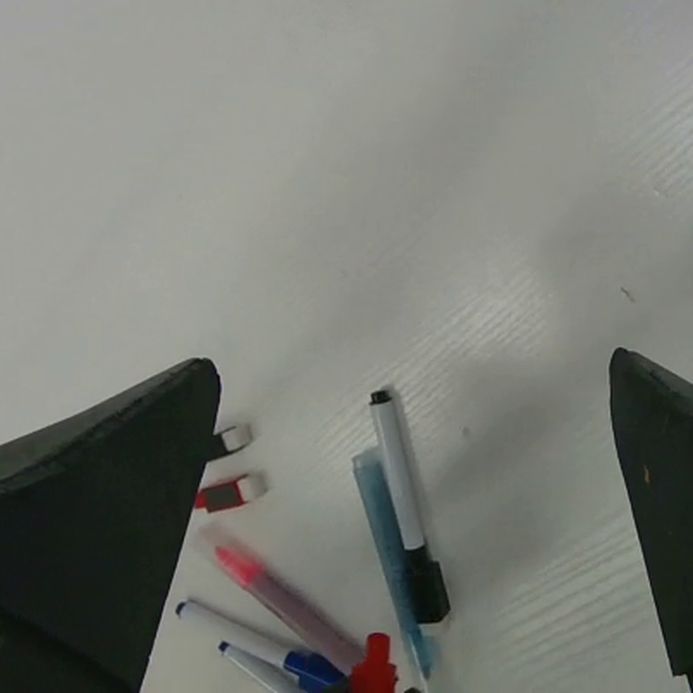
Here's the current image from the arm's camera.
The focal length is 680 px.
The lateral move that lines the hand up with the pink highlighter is 11 centimeters to the left.
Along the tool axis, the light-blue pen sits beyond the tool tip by 6 centimeters.
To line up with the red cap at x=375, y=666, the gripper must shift left.
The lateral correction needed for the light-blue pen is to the left.
